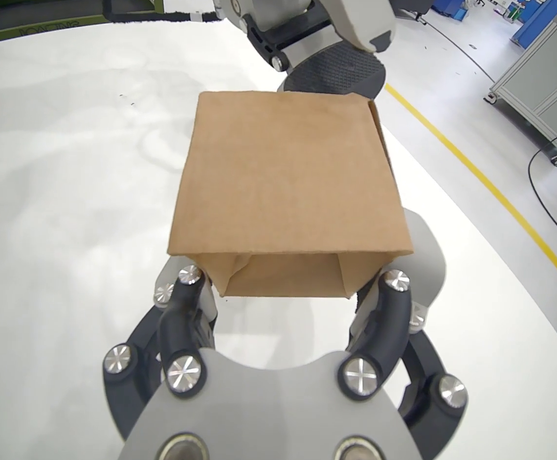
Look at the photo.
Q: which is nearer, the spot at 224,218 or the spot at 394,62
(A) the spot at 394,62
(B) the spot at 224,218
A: (B) the spot at 224,218
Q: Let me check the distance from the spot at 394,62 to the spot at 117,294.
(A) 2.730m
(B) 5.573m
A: (A) 2.730m
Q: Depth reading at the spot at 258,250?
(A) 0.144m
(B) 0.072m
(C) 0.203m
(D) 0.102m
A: (B) 0.072m
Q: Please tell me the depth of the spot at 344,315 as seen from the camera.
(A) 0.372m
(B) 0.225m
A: (B) 0.225m
